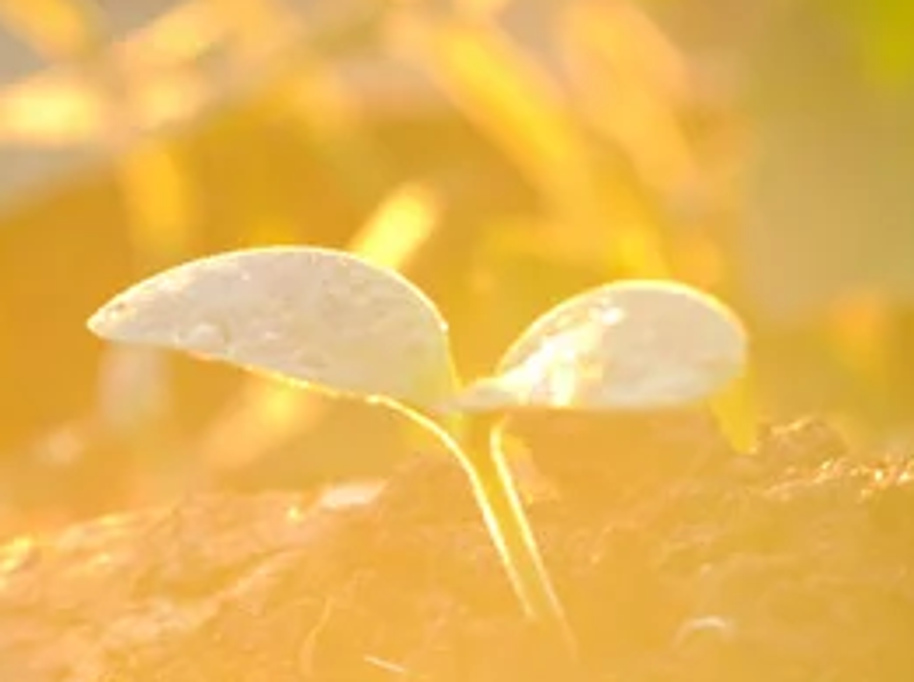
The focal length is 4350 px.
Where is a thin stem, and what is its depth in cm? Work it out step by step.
Location: (509, 526)
Endpoints: (457, 421), (572, 655)
Apparent span = √((572 - 457)² + (655 - 421)²) = 261 px
Actual span ≈ 2.1 cm
Depth = focal length · actual span / apparent span = 4350 · 2.1 / 261 = 35.0 cm
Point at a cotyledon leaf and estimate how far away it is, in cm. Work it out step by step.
Location: (295, 323)
Endpoints: (113, 299), (449, 351)
Apparent span = √((449 - 113)² + (351 - 299)²) = 340 px
Actual span ≈ 2.5 cm
Depth = focal length · actual span / apparent span = 4350 · 2.5 / 340 = 32.0 cm
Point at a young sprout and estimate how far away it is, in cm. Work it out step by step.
Location: (418, 365)
Endpoints: (110, 302), (705, 400)
Apparent span = √((705 - 110)² + (400 - 302)²) = 603 px
Actual span ≈ 4.5 cm
Depth = focal length · actual span / apparent span = 4350 · 4.5 / 603 = 32.5 cm
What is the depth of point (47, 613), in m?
0.412
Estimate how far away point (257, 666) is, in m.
0.363
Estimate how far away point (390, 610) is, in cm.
36.6
